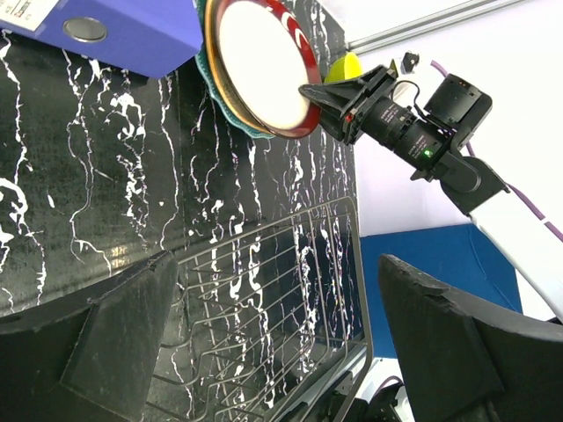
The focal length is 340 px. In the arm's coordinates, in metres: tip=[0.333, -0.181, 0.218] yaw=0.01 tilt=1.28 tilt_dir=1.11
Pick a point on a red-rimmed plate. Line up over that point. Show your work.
Red-rimmed plate: pixel (268, 61)
Going straight down, the gripper lands at: (55, 260)
Offset right in the picture: about 0.212 m
Offset up in the picture: about 0.268 m
Picture right, in the arm's axes = (cos(yaw), sin(yaw)) = (cos(0.01), sin(0.01)) = (1.000, 0.010)
Picture up, in the arm's axes = (-sin(yaw), cos(yaw)) = (-0.010, 1.000)
Move = offset right * picture right + offset up * picture up = 0.212 * (1.000, 0.010) + 0.268 * (-0.010, 1.000) = (0.209, 0.270) m
Target = tip + move = (0.333, -0.181) + (0.209, 0.270) = (0.542, 0.089) m
Length of the move = sqrt(0.209^2 + 0.270^2) = 0.341 m
Already lined up (within 0.02 m)? 0.341 >= 0.02, so no
